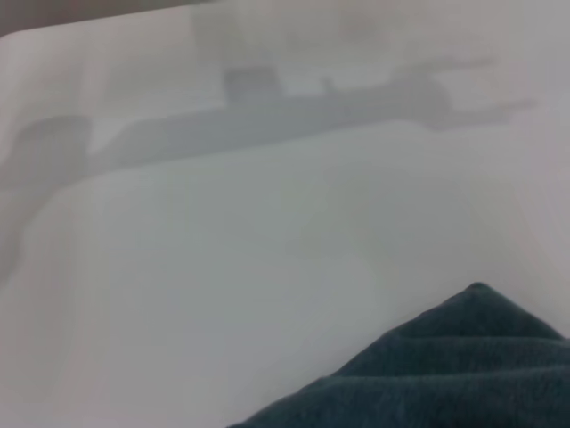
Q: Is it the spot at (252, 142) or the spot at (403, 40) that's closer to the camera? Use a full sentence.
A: Comparing how far the spot at (252, 142) and the spot at (403, 40) are from the camera, the nearer is the spot at (252, 142).
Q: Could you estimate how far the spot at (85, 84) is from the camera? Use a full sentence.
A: The range from the camera to the spot at (85, 84) is 480 mm.
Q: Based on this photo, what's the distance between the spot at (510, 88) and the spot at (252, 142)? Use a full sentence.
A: The spot at (510, 88) and the spot at (252, 142) sit about 209 mm from each other.
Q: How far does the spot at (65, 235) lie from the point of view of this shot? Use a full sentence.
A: The distance from the camera to the spot at (65, 235) is 356 mm.
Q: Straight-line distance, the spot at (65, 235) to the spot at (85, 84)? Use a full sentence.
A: Measured point to point, the spot at (65, 235) and the spot at (85, 84) are 182 mm apart.
